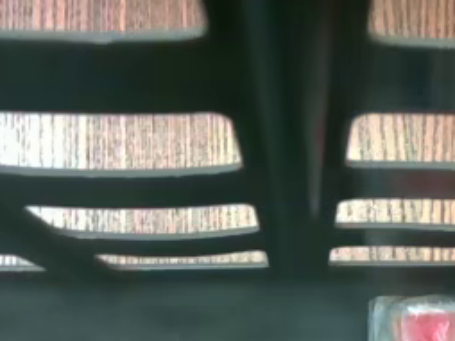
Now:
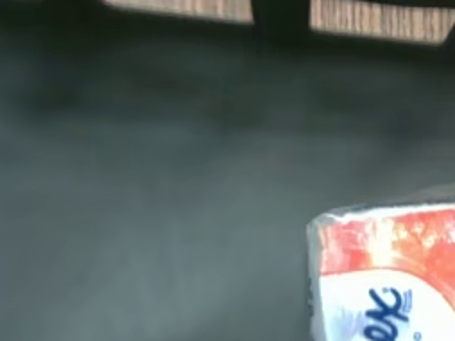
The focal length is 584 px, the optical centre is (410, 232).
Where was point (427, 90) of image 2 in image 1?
[276, 293]
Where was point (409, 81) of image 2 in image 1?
[254, 287]
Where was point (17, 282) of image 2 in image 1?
out of view
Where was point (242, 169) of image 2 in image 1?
out of view
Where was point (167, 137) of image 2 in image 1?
out of view
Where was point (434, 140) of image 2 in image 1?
out of view
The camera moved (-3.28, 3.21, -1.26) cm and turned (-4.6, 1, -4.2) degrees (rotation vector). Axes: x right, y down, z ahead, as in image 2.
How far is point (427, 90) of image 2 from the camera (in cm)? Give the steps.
Same point in image 1: (276, 293)
Lens distortion: small
Corrected for the turn = (276, 293) rotated by (4.6, -1, 4.2) degrees = (263, 236)
Shift in x = 263 - 427 = -164 px
Pixels from centre = 263 - 410 = -147 px
Depth = (focal length * move right - pixels from centre * move ahead) / shift = (584 * (-3.28) - (-147) * (-1.26)) / (-164) = (-1915.52 - 185.22) / (-164) = -2100.74 / (-164) = 12.8 cm
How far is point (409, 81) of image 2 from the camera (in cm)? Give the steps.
Same point in image 1: (254, 287)
Lens distortion: small
Corrected for the turn = (254, 287) rotated by (4.6, -1, 4.2) degrees = (242, 228)
Shift in x = 242 - 409 = -167 px
Pixels from centre = 242 - 410 = -168 px
Depth = (focal length * move right - pixels from centre * move ahead) / shift = (584 * (-3.28) - (-168) * (-1.26)) / (-167) = (-1915.52 - 211.68) / (-167) = -2127.2 / (-167) = 12.7 cm
